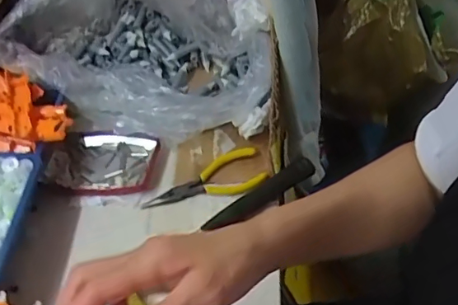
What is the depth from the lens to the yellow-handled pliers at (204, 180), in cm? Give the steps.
Edge pixels: (141, 207), (257, 150)
Physical size across the view ≈ 13.2 cm
Size in the image = sqrt((257 - 141)^2 + (207 - 150)^2) = 129 px
Focal length ≈ 510 px
Depth = focal length * physical size / size in the image = 510 * 13.2 / 129 = 52.2 cm
